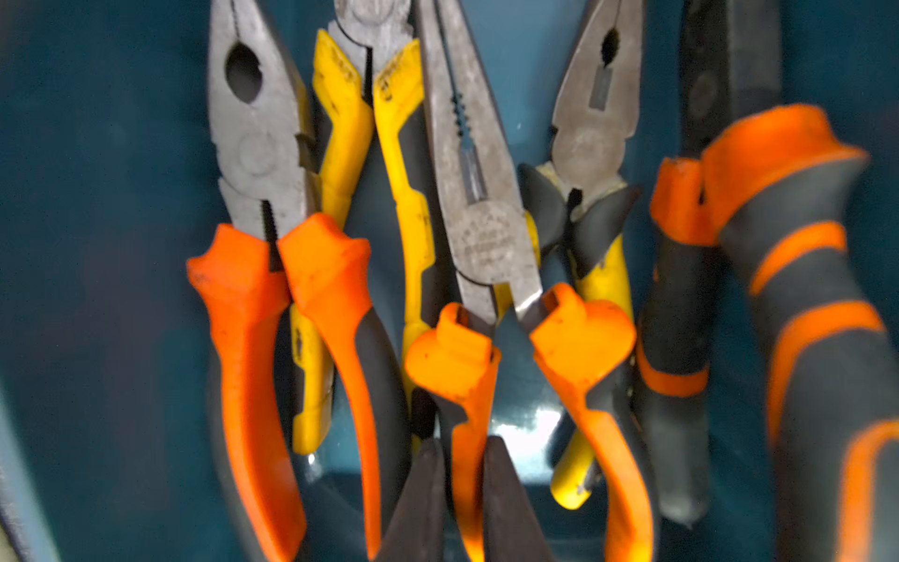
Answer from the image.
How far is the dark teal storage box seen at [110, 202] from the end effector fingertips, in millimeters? It's 105 mm.
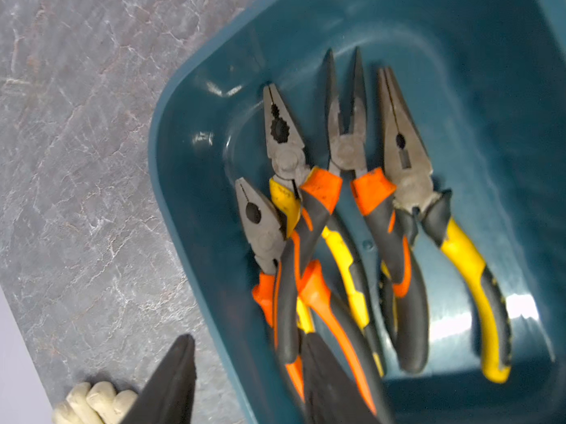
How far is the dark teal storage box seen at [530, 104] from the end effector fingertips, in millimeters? It's 132 mm.
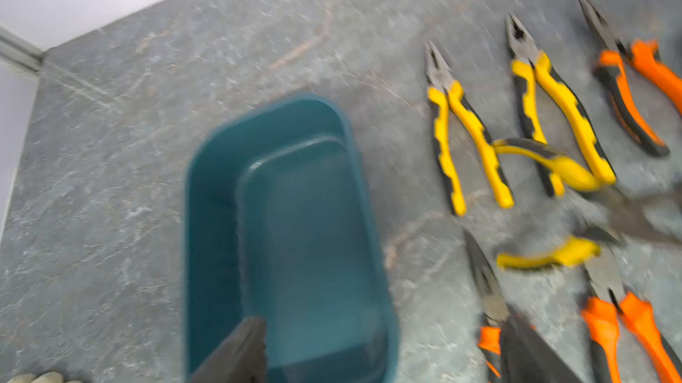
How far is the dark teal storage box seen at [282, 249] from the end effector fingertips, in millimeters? It's 256 mm.
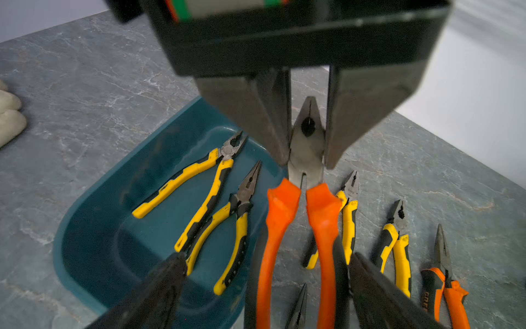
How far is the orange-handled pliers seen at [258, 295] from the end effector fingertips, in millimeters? It's 13 mm.
